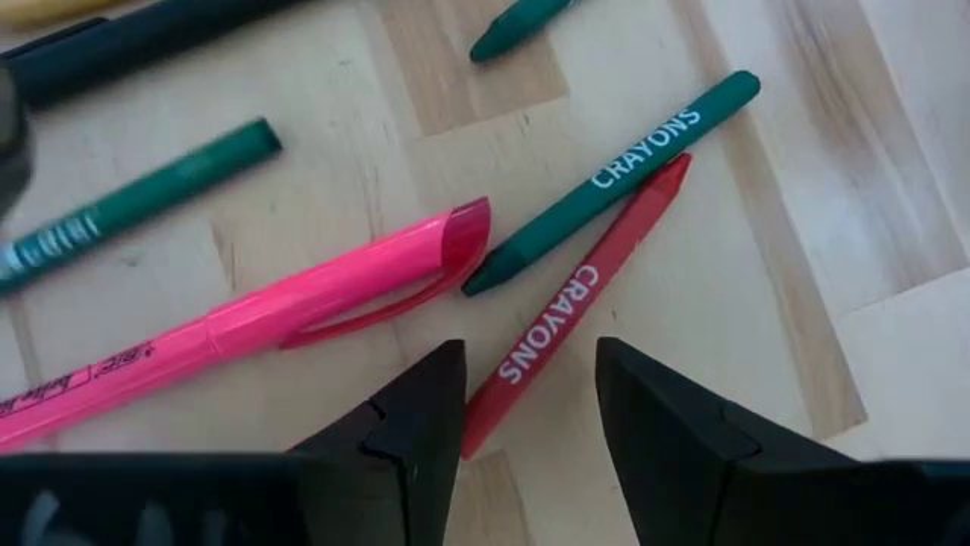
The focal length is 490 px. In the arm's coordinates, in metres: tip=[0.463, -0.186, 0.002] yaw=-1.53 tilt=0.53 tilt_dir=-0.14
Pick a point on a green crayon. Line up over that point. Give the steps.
Green crayon: pixel (617, 176)
Going straight down, the gripper lands at: (533, 363)
Gap right in the picture ≈ 0.019 m
Gap up in the picture ≈ 0.042 m
Picture right, in the arm's axes = (cos(yaw), sin(yaw)) = (cos(-1.53), sin(-1.53)) = (0.041, -0.999)
Picture up, in the arm's axes = (-sin(yaw), cos(yaw)) = (0.999, 0.041)
Move = gap right × picture right + gap up × picture up = 0.019 × (0.041, -0.999) + 0.042 × (0.999, 0.041) = (0.043, -0.017) m
Target = tip + move = (0.463, -0.186) + (0.043, -0.017) = (0.506, -0.203) m
Distance to move = √(0.043² + (-0.017)²) = 0.046 m
Lined up already (within 0.02 m)? 0.046 ≥ 0.02, so no
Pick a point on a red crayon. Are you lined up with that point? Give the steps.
Red crayon: pixel (575, 308)
Going straight down, the gripper lands at: (533, 363)
Gap right in the picture ≈ 0.009 m
Gap up in the picture ≈ 0.012 m
Picture right, in the arm's axes = (cos(yaw), sin(yaw)) = (cos(-1.53), sin(-1.53)) = (0.041, -0.999)
Picture up, in the arm's axes = (-sin(yaw), cos(yaw)) = (0.999, 0.041)
Move = gap right × picture right + gap up × picture up = 0.009 × (0.041, -0.999) + 0.012 × (0.999, 0.041) = (0.012, -0.008) m
Target = tip + move = (0.463, -0.186) + (0.012, -0.008) = (0.475, -0.194) m
Distance to move = √(0.012² + (-0.008)²) = 0.014 m
Lined up (within 0.02 m)? 0.014 < 0.02, so yes
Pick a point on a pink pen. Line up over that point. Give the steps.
Pink pen: pixel (244, 342)
Going straight down, the gripper lands at: (533, 363)
Gap right in the picture ≈ -0.061 m
Gap up in the picture ≈ 0.004 m
Picture right, in the arm's axes = (cos(yaw), sin(yaw)) = (cos(-1.53), sin(-1.53)) = (0.041, -0.999)
Picture up, in the arm's axes = (-sin(yaw), cos(yaw)) = (0.999, 0.041)
Move = gap right × picture right + gap up × picture up = -0.061 × (0.041, -0.999) + 0.004 × (0.999, 0.041) = (0.001, 0.061) m
Target = tip + move = (0.463, -0.186) + (0.001, 0.061) = (0.464, -0.125) m
Distance to move = √(0.001² + 0.061²) = 0.061 m
Lined up already (within 0.02 m)? 0.061 ≥ 0.02, so no
